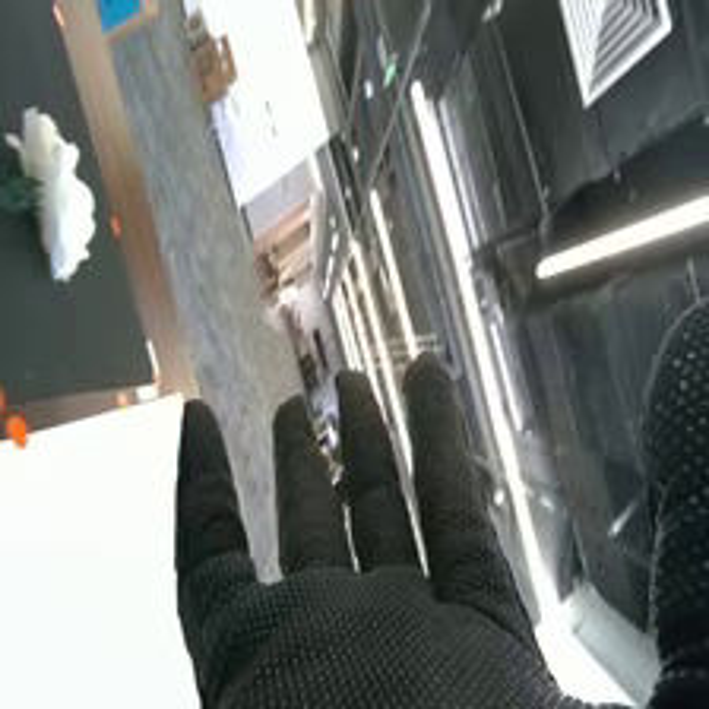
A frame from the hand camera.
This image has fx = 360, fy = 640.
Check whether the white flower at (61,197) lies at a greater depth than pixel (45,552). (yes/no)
yes
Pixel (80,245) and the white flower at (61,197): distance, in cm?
Around 2.5 cm.
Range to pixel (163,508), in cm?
Looks like 35.7 cm.
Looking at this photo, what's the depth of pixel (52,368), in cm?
I'd estimate 25.7 cm.
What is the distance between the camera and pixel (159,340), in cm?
It's roughly 45.3 cm from the lens.
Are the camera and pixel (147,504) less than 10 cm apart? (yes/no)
no
